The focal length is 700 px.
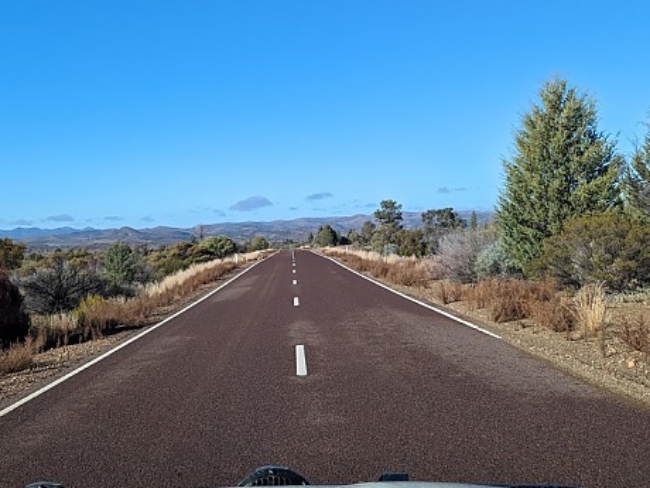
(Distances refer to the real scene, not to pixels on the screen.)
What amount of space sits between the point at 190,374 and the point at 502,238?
15.4 m

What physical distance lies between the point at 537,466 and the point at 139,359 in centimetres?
816

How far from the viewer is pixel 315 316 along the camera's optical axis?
57.4 ft

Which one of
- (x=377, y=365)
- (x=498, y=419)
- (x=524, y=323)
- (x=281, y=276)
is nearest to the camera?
(x=498, y=419)

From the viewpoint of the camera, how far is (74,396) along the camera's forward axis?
9.41 m

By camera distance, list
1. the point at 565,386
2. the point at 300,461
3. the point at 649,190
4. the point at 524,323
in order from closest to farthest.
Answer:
the point at 300,461 < the point at 565,386 < the point at 524,323 < the point at 649,190

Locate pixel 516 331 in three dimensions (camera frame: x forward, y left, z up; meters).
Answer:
(14.00, -3.78, -1.71)

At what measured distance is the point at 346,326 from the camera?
15.4 m

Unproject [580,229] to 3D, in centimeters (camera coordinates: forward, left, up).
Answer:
(1752, -639, 37)

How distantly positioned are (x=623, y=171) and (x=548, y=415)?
15114 mm

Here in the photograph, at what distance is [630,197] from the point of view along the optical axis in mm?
19836

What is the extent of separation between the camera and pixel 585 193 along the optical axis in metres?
21.4

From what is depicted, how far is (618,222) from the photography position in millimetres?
16774

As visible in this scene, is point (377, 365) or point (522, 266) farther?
point (522, 266)

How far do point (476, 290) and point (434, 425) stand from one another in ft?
41.8

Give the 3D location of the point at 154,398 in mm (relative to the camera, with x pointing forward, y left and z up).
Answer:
(8977, 2121, -1906)

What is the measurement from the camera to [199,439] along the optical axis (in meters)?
6.90

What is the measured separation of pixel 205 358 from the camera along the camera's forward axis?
11.9 m

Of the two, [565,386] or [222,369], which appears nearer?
[565,386]

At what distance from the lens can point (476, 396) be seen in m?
8.33

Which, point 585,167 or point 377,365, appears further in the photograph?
point 585,167

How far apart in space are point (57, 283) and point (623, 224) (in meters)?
16.0

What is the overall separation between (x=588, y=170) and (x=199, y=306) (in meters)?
12.9
